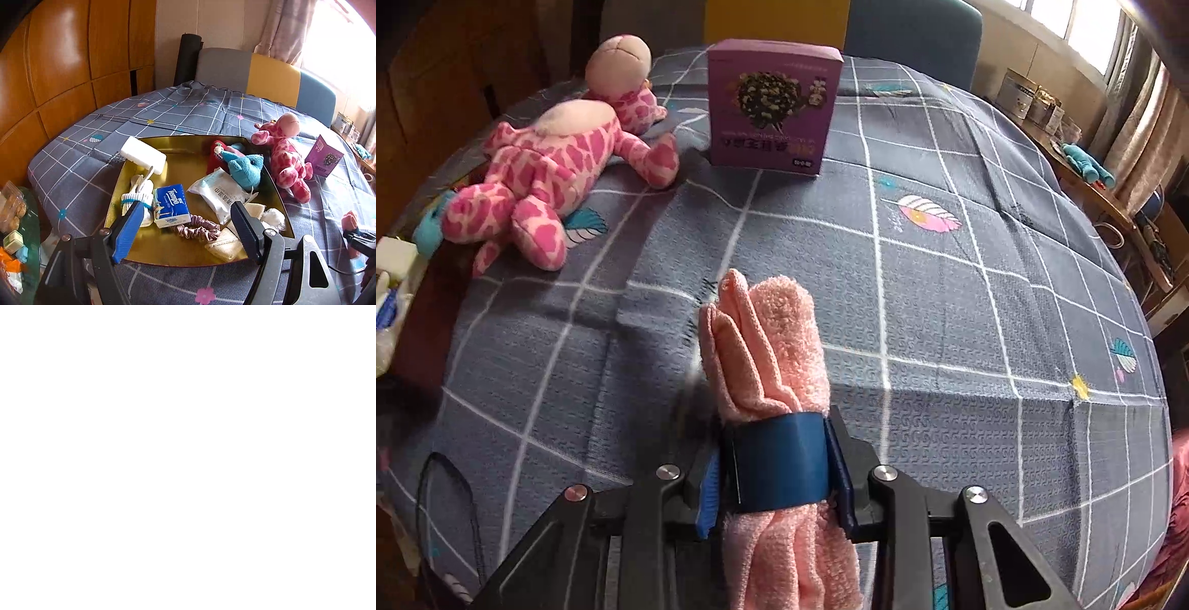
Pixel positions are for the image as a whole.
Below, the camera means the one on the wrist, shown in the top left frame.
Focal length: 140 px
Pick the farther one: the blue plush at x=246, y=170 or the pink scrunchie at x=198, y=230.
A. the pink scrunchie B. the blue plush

B

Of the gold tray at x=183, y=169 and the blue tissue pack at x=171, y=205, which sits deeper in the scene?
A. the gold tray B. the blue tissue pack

A

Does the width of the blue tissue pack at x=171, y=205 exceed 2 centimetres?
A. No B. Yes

B

